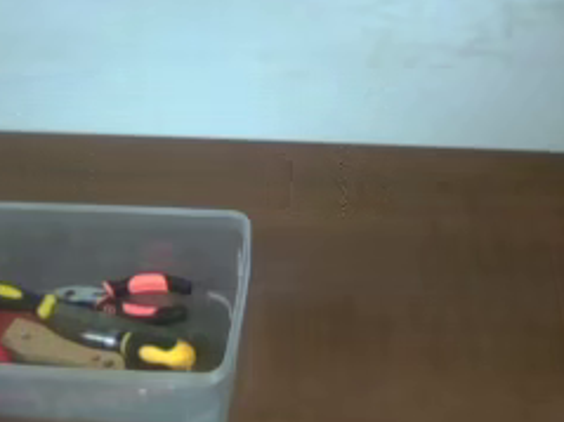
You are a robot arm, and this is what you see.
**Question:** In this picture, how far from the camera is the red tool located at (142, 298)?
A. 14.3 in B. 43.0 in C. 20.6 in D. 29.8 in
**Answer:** D. 29.8 in

